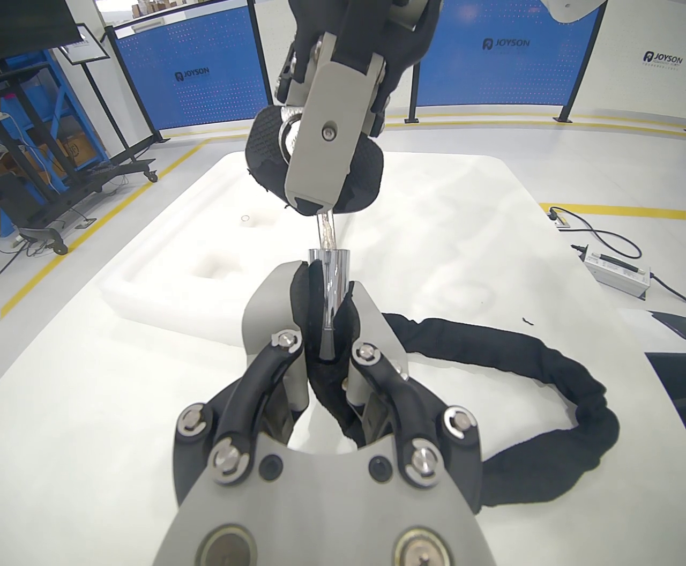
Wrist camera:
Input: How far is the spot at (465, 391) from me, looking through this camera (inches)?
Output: 7.7 in, roughly.
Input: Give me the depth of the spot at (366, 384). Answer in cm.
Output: About 8.2 cm.
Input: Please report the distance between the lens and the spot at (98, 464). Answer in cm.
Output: About 16.8 cm.
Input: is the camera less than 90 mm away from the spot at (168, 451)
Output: no
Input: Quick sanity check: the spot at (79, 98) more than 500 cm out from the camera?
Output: no
